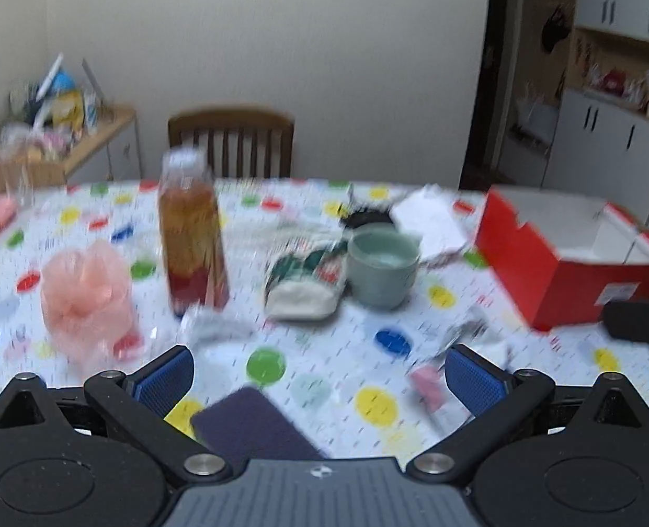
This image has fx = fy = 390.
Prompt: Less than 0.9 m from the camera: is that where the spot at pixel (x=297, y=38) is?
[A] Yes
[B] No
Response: B

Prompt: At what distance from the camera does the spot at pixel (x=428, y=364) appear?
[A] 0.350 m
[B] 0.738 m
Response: A

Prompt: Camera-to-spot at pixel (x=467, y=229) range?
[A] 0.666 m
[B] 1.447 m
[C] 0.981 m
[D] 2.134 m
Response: A

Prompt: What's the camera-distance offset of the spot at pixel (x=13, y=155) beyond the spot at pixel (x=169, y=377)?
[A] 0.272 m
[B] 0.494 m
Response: B

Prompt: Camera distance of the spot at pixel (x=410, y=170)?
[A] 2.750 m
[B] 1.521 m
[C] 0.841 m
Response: B

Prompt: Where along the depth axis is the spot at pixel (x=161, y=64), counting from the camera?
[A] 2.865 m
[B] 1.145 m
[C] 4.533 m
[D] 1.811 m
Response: B

